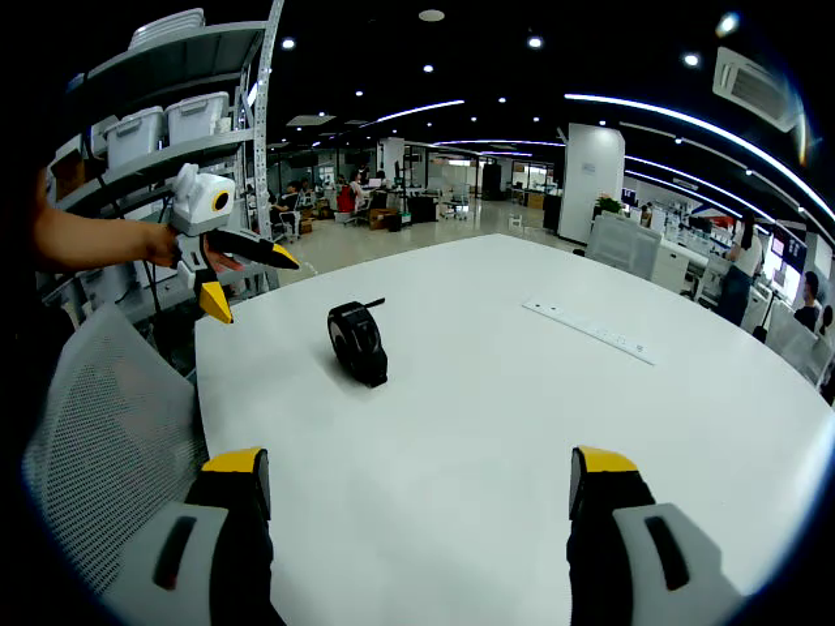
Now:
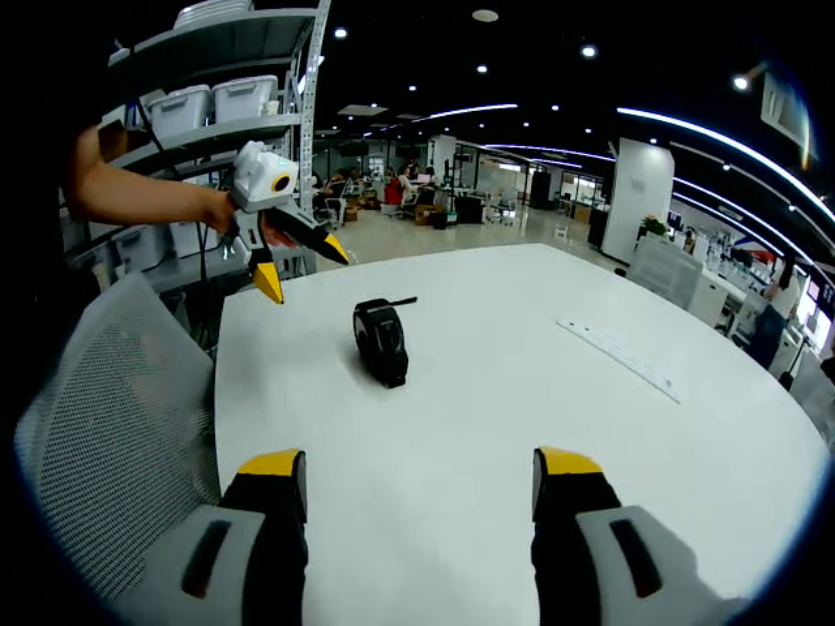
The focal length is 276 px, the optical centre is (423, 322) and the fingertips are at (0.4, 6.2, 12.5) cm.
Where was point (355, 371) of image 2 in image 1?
[335, 374]
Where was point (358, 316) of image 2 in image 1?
[332, 321]
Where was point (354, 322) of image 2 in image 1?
[329, 328]
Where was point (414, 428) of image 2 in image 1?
[401, 422]
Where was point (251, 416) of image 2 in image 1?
[238, 431]
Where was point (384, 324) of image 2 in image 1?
[360, 325]
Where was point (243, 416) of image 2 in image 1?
[231, 432]
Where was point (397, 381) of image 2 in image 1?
[378, 380]
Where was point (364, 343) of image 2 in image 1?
[342, 347]
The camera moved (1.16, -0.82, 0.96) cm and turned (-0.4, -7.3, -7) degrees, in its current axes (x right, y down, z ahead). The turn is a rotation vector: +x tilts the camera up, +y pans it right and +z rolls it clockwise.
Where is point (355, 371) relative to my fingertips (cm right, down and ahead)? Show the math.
Same point in image 1: (335, 374)
Lens distortion: too large to triangulate
Depth by eye ≈ 34.8 cm
Right of the camera ≈ -8.8 cm
Down from the camera ≈ 6.3 cm
From the fingertips = (right, down, depth) − fingertips = (-8.8, 6.3, 34.8) − (0.4, 6.2, 12.5) = (-9.2, 0.1, 22.3) cm
Between the fingers? no
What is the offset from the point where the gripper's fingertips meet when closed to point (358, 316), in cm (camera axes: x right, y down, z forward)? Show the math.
Same point in image 1: (332, 321)
Lens distortion: too large to triangulate
Depth by eye ≈ 33.0 cm
Right of the camera = (x − centre x) × depth / focal length = (358 − 423) × 33.0 / 276 = -7.8 cm
Down from the camera = (y − centre y) × depth / focal length = (316 − 322) × 33.0 / 276 = -0.7 cm
From the fingertips = (right, down, depth) − fingertips = (-7.8, -0.7, 33.0) − (0.4, 6.2, 12.5) = (-8.2, -6.9, 20.5) cm
Between the fingers? no
